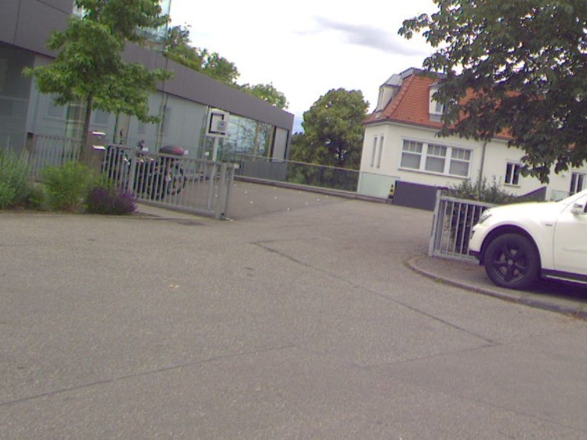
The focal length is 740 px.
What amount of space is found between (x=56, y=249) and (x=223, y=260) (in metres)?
2.02

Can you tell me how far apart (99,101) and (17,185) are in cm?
178

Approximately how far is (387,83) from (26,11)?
27847 millimetres

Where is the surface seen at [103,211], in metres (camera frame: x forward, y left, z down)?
(13.23, 3.14, -0.17)

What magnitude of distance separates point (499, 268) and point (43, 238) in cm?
570

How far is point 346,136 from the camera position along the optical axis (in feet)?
227

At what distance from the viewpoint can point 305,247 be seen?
12.3 metres

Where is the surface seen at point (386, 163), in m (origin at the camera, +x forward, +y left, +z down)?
(39.02, -5.01, -2.91)

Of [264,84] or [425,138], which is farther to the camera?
[264,84]

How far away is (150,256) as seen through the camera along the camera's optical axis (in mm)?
9239

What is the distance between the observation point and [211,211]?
15.3 metres

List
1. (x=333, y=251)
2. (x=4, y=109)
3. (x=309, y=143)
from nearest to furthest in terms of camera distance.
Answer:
(x=333, y=251) < (x=4, y=109) < (x=309, y=143)

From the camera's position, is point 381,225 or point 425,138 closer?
point 381,225

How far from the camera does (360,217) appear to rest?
21555 millimetres

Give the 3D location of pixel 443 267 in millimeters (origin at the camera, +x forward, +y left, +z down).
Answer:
(11357, -2356, 720)

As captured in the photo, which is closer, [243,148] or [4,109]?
[4,109]

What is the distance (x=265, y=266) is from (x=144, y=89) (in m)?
5.89

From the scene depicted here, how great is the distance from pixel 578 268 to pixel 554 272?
1.03 feet

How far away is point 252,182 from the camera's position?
31255 mm

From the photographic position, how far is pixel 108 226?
11614 millimetres

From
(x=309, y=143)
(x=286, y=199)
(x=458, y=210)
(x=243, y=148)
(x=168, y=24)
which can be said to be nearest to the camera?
(x=458, y=210)

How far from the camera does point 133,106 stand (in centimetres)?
1417

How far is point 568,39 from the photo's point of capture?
39.9 ft
